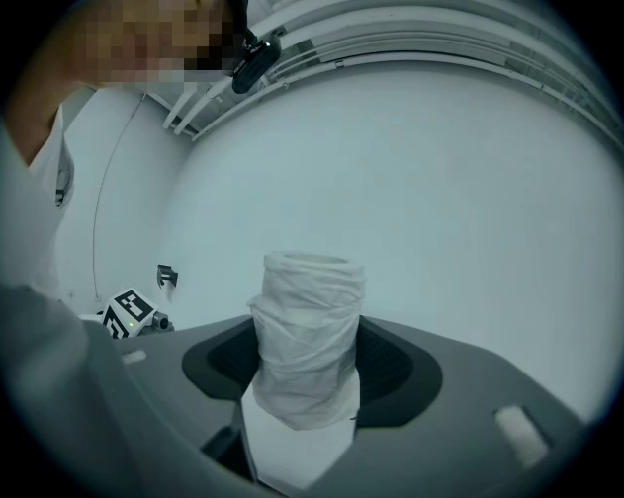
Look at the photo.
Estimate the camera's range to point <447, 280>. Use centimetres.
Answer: 27.5 centimetres
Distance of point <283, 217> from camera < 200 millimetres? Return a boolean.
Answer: false
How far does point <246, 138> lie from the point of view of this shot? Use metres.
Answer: 0.804 metres
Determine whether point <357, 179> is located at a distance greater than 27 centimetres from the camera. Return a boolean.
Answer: true
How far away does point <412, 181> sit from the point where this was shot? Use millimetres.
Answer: 354 millimetres
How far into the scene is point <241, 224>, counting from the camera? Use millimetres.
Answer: 590 millimetres
